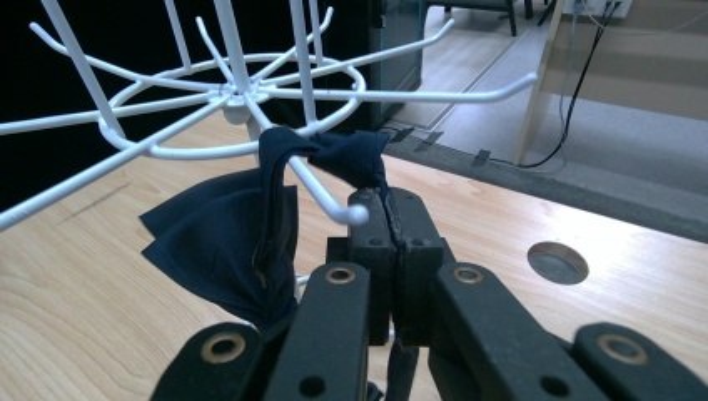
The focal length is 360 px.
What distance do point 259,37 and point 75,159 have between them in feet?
2.20

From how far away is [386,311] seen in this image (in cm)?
8.4

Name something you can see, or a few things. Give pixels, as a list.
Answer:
- dark bow tie (229,243)

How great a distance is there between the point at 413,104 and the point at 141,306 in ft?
6.00

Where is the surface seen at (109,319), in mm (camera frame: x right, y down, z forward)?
(-205, 101, 303)

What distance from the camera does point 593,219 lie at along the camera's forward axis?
358mm

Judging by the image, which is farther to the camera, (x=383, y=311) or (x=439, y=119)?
(x=439, y=119)

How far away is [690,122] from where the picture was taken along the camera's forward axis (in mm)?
1666

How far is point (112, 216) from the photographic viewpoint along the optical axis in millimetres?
407

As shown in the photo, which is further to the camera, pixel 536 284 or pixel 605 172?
pixel 605 172

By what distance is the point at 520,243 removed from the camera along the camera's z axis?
342 mm

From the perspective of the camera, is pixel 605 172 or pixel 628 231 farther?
pixel 605 172

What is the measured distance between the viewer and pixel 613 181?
139.5 centimetres

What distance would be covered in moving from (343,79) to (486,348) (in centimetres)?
144.5

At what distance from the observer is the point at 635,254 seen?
323 mm

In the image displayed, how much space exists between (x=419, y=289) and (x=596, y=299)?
28.4cm

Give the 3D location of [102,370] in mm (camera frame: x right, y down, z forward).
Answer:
(-188, 128, 271)

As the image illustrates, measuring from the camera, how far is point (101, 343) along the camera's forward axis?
0.943ft
